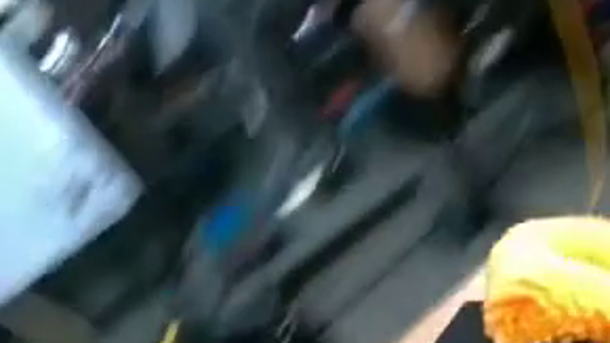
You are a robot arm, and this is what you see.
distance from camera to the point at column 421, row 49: 293 centimetres
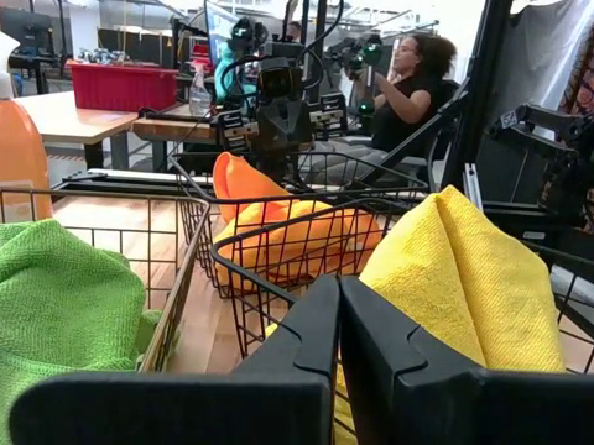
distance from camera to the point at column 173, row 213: 69 centimetres
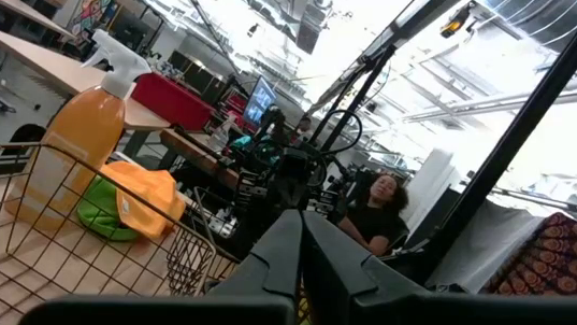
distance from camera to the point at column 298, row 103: 564 centimetres
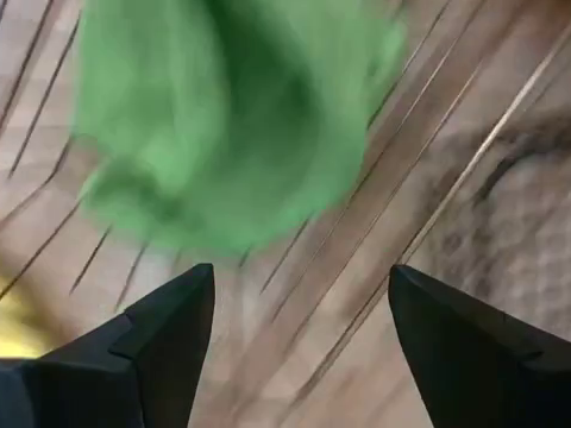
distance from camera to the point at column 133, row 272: 30 centimetres
